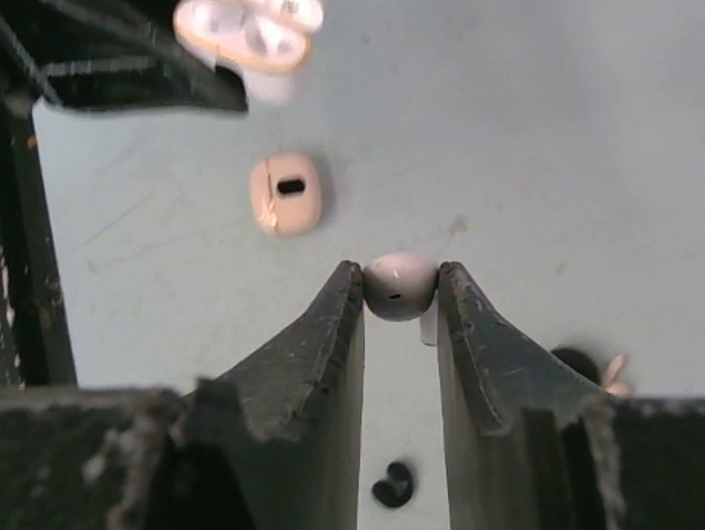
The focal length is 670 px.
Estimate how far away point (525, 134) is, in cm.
45.4
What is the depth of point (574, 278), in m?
0.427
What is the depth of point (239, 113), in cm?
25.4
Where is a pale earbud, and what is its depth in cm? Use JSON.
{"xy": [400, 273], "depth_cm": 14.7}
